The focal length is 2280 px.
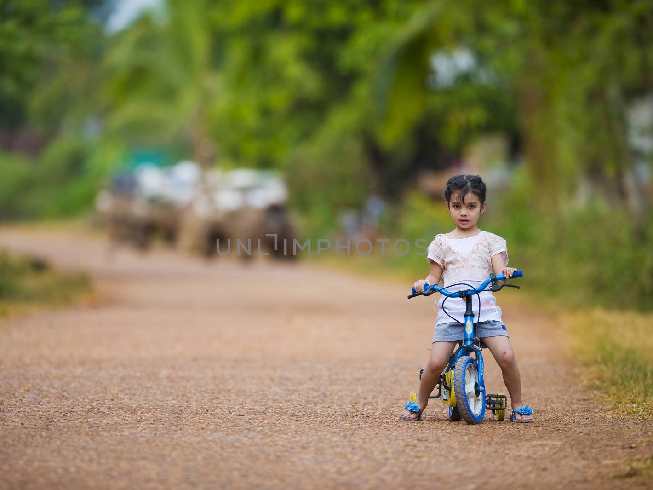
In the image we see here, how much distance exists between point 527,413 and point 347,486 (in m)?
3.38

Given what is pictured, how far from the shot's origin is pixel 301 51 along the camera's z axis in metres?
57.8

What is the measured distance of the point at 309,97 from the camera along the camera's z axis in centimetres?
5812

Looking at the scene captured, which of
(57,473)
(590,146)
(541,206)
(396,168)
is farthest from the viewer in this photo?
(396,168)

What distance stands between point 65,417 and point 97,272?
1203 inches

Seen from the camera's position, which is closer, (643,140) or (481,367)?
(481,367)

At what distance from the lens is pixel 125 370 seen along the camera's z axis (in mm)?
17059

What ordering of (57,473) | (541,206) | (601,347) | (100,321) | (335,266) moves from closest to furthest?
(57,473), (601,347), (100,321), (541,206), (335,266)

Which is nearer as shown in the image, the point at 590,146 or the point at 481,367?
the point at 481,367

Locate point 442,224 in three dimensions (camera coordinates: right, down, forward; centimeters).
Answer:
(233, -41, 4573)

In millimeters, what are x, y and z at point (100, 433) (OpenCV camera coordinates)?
(-1185, 988, 11950)

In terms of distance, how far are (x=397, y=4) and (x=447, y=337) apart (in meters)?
32.6

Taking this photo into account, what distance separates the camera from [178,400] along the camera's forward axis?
1427 cm

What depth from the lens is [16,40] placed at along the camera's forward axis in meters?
30.2

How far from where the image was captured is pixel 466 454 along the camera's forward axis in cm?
1120

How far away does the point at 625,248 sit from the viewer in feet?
88.1

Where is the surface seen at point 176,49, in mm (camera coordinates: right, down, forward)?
(-4418, -5769, 67301)

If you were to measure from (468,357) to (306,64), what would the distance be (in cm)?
4533

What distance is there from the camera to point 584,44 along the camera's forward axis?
2871cm

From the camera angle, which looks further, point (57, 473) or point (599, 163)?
point (599, 163)

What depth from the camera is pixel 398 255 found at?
156 ft

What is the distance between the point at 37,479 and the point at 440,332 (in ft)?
12.6

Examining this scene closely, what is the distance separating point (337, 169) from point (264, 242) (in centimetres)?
337
